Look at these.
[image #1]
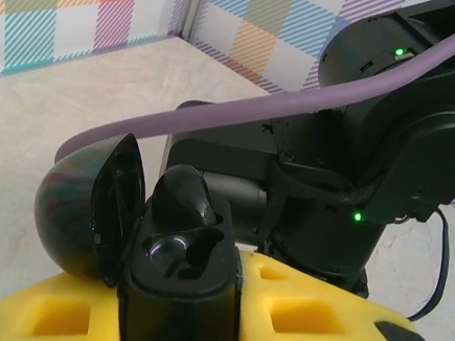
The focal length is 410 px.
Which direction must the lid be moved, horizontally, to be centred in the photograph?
right
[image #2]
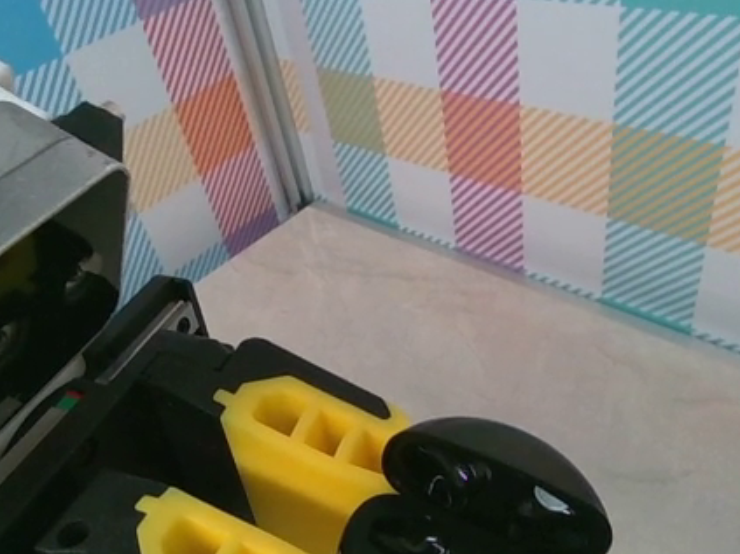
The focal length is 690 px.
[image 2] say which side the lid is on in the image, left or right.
right
